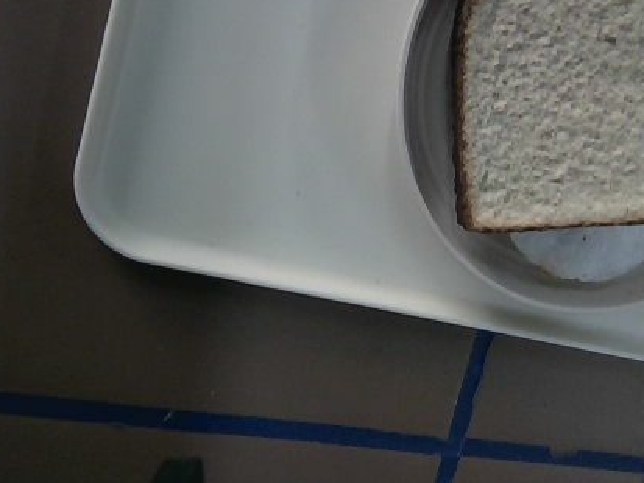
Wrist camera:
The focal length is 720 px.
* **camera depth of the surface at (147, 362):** 32 centimetres.
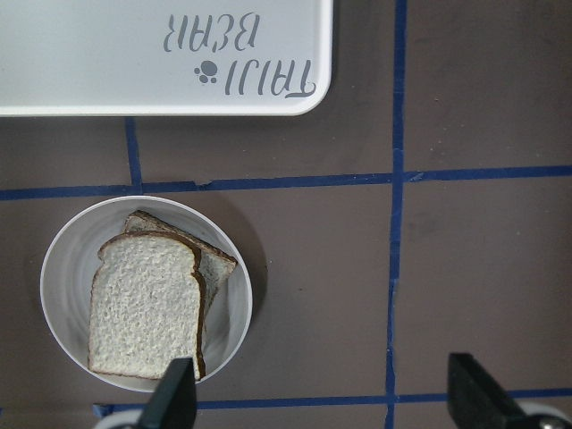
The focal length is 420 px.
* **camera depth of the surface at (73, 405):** 45 centimetres.
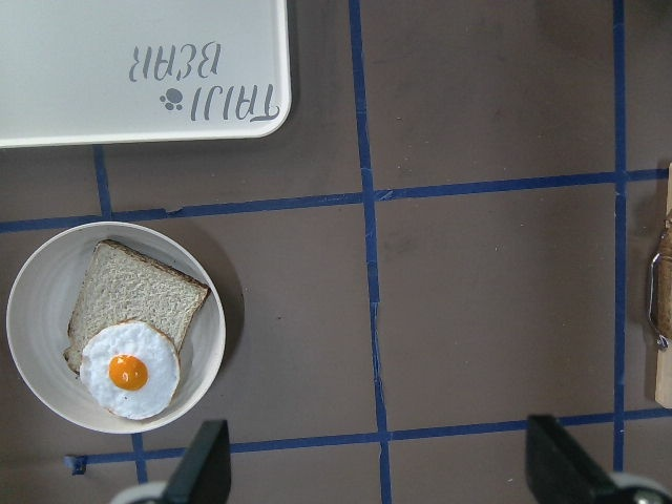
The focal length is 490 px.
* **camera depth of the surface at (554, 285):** 47 centimetres.
